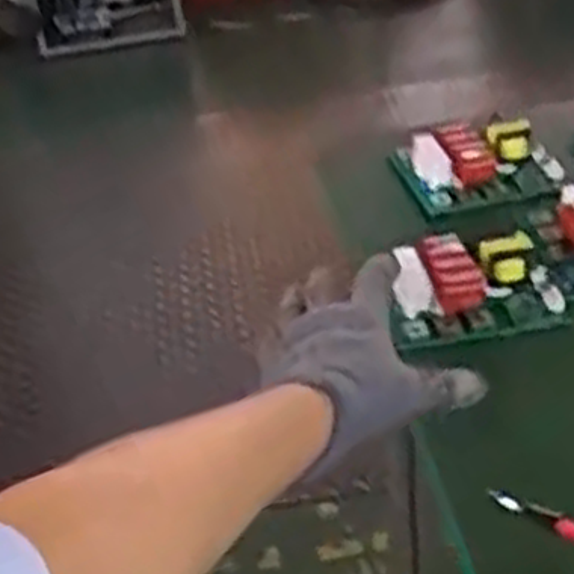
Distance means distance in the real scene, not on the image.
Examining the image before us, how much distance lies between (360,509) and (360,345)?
1.006m

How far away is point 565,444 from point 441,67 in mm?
2015

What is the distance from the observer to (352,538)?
149.7 centimetres

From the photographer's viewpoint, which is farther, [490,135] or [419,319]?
[490,135]

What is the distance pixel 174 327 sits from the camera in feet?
6.895

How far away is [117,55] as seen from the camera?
275.4cm

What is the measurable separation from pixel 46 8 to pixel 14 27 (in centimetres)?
10.2

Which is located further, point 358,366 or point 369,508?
point 369,508

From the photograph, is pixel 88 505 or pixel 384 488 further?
pixel 384 488

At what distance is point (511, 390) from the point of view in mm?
913

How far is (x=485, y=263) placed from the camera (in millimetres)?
792

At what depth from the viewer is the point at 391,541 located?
148.5cm

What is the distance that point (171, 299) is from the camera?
2.092 m

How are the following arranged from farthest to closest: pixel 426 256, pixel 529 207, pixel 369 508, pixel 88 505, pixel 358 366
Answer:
pixel 369 508 → pixel 529 207 → pixel 426 256 → pixel 358 366 → pixel 88 505

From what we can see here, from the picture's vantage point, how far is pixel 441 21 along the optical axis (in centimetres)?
278.0

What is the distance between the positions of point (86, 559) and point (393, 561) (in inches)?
44.99

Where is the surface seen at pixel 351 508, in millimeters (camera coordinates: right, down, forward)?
(89, 308, 1558)

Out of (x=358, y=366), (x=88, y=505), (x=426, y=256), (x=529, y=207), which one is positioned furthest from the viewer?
(x=529, y=207)

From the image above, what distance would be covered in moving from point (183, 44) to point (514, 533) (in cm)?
223.1

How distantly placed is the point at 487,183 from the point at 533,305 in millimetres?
153

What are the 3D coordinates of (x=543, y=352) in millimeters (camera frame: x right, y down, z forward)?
(200, 51, 875)

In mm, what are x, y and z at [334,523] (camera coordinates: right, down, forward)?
(65, 325, 1540)

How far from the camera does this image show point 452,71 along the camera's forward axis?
9.001 ft
